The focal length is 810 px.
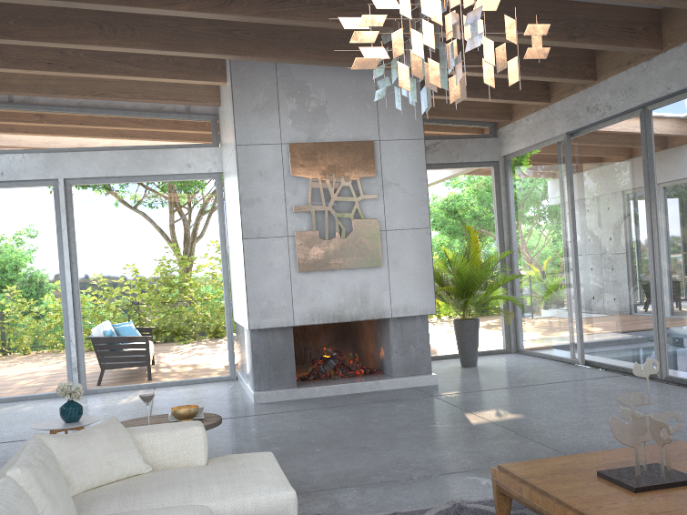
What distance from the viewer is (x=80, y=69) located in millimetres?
8530

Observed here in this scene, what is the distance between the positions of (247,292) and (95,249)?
2783 millimetres

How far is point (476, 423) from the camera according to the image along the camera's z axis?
6.52 m

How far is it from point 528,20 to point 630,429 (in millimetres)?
4735

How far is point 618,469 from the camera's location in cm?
349

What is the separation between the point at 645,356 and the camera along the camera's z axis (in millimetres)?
8269

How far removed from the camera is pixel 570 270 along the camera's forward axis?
9.57 meters

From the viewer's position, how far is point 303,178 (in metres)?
8.51

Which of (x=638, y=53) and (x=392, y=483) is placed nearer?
(x=392, y=483)

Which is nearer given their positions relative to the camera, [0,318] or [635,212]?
[635,212]

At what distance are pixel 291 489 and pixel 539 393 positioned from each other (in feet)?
14.4

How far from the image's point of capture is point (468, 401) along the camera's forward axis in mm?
7559

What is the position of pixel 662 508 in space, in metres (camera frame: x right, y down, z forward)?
(1.20, 0.94, 2.99)

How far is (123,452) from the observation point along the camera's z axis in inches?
166

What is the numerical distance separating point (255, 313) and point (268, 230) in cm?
87

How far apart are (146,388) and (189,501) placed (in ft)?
21.7

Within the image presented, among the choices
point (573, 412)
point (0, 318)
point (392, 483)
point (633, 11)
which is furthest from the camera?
point (0, 318)

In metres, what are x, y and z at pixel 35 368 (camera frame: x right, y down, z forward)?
(-3.78, 1.36, 9.93)

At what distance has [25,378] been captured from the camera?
32.5 ft

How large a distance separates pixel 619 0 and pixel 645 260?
2.99 metres

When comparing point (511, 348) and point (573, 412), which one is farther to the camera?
point (511, 348)

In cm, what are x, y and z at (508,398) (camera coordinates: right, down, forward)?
(155, 133, 755)

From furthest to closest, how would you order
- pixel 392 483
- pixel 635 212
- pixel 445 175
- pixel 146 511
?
pixel 445 175 > pixel 635 212 > pixel 392 483 > pixel 146 511
